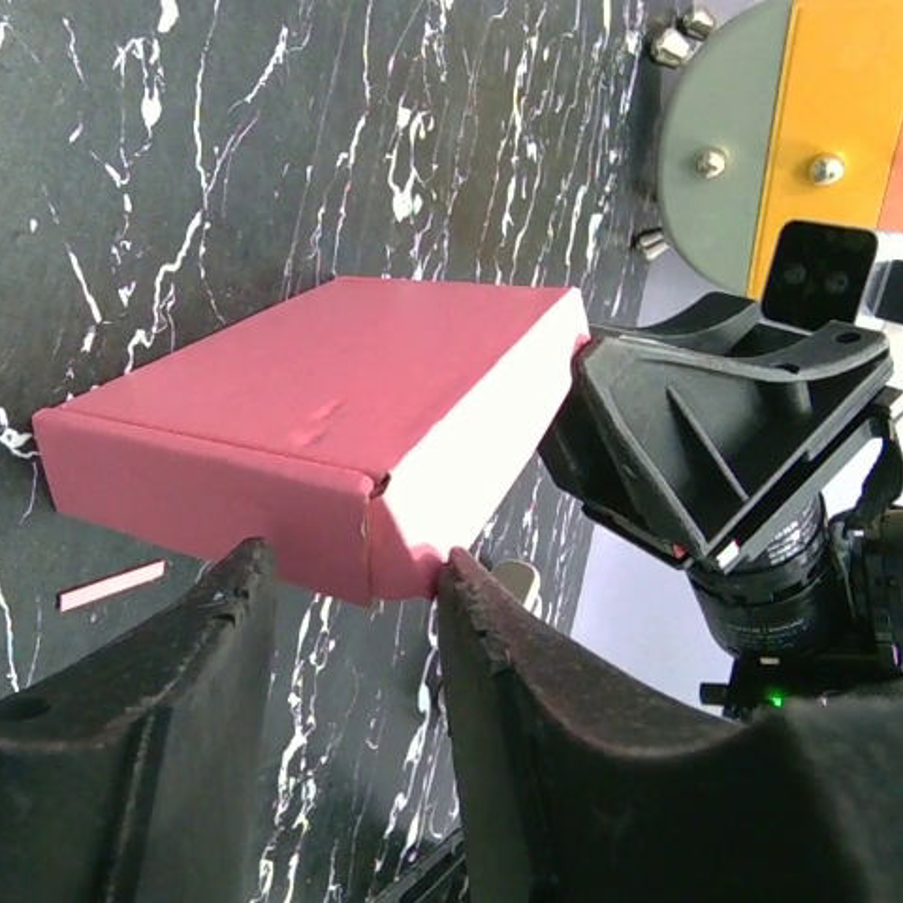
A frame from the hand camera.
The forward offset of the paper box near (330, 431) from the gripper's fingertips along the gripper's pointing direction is 0.8 inches.
